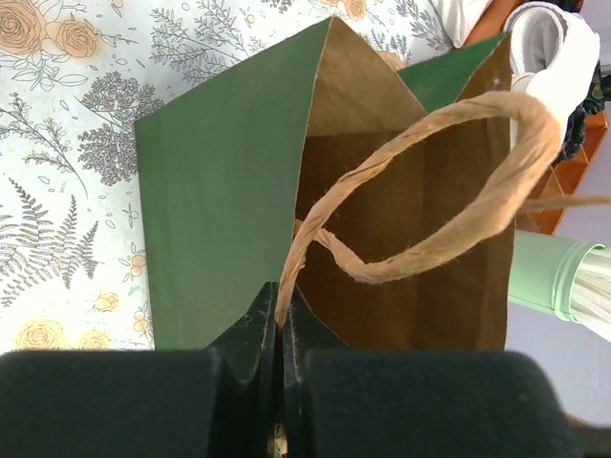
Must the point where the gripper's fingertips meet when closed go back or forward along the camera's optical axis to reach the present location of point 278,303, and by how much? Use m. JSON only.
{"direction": "back", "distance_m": 0.031}

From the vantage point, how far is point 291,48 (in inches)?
5.38

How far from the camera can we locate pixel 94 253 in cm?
33.6

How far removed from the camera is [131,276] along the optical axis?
357 millimetres

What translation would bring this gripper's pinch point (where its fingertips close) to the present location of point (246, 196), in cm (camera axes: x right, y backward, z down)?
(-1.6, -1.9, -3.4)

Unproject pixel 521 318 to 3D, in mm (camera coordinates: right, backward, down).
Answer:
(379, -732, 157)

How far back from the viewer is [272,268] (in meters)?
0.15

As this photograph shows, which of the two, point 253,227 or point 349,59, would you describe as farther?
point 253,227

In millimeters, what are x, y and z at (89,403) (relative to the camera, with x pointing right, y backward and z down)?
(-17, -31, 13)

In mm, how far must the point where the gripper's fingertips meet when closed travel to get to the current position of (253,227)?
28

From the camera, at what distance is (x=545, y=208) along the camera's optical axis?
0.64m

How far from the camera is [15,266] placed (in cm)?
30.5

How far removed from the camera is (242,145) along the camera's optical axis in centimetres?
17.0

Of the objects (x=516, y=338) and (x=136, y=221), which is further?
(x=516, y=338)

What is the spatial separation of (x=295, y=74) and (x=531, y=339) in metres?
0.74

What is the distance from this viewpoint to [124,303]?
1.171ft

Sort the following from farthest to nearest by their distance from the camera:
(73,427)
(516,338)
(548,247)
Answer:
(516,338), (548,247), (73,427)

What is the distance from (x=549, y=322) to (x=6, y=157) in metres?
0.78

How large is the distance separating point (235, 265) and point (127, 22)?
255 millimetres

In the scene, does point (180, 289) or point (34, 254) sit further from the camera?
point (34, 254)

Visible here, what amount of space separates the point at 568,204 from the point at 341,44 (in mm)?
702

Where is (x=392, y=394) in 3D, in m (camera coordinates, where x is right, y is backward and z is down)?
(0.007, -0.032, 0.013)

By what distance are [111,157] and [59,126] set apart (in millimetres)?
43

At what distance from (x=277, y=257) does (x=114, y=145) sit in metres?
0.25

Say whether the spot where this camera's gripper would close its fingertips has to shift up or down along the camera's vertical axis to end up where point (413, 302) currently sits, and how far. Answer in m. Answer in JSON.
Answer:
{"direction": "down", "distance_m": 0.020}

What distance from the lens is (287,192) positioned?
13.7cm

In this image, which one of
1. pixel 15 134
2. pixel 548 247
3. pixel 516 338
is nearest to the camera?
pixel 15 134
